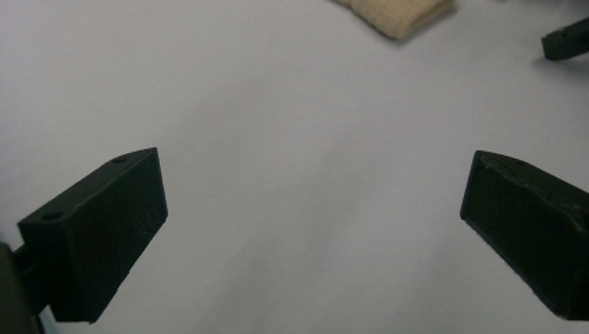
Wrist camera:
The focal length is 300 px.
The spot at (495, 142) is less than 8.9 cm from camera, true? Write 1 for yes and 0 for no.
0
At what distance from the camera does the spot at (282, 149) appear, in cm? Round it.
Its depth is about 19 cm.
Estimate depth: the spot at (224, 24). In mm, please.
243 mm from the camera.
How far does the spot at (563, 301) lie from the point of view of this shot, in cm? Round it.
It's roughly 5 cm from the lens.
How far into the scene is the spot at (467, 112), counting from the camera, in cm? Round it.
It's 20 cm away.
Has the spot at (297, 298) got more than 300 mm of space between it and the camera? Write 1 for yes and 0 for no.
0
